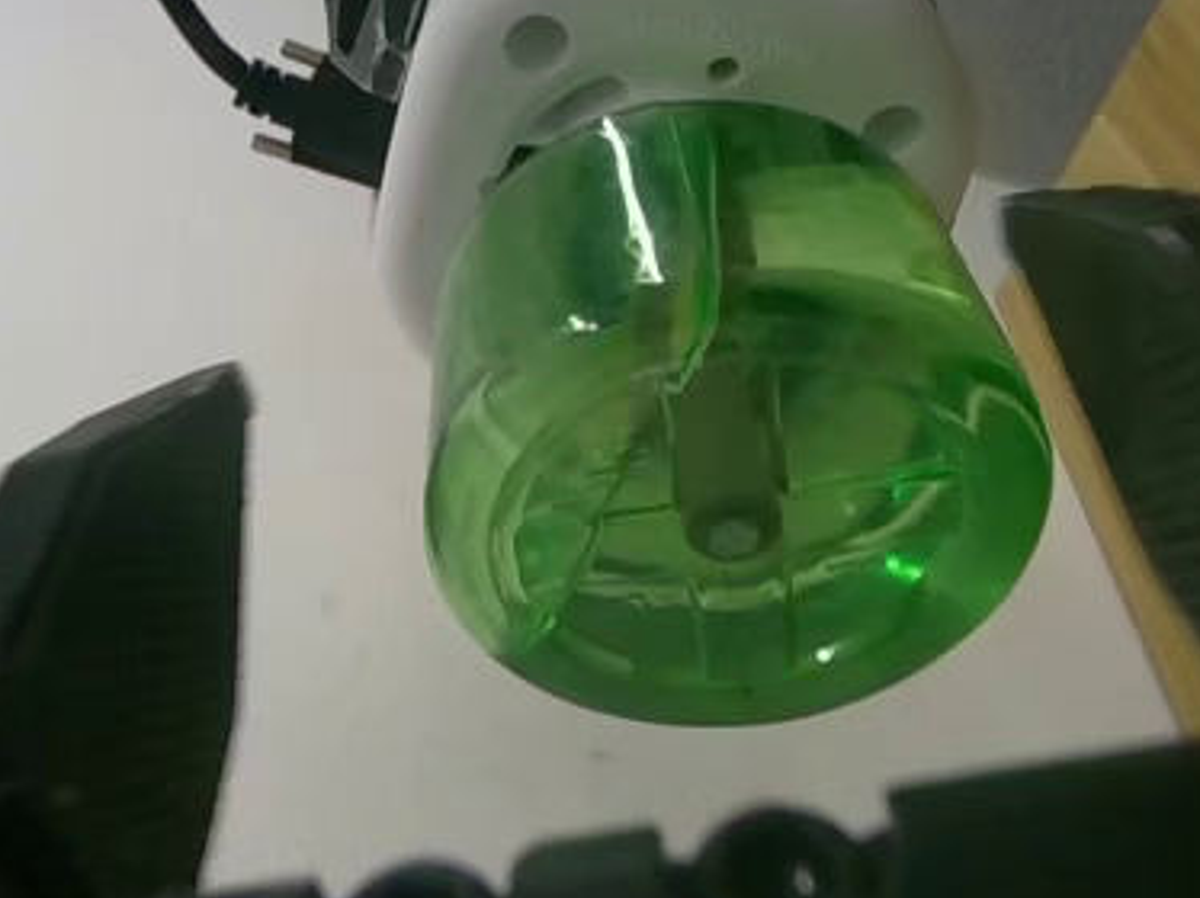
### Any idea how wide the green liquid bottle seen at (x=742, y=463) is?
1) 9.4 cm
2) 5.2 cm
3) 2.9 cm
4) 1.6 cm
2)

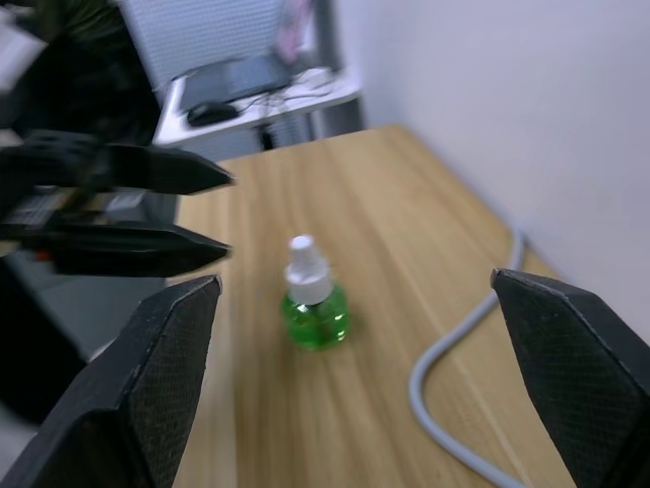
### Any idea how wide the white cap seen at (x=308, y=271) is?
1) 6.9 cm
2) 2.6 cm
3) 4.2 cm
2)

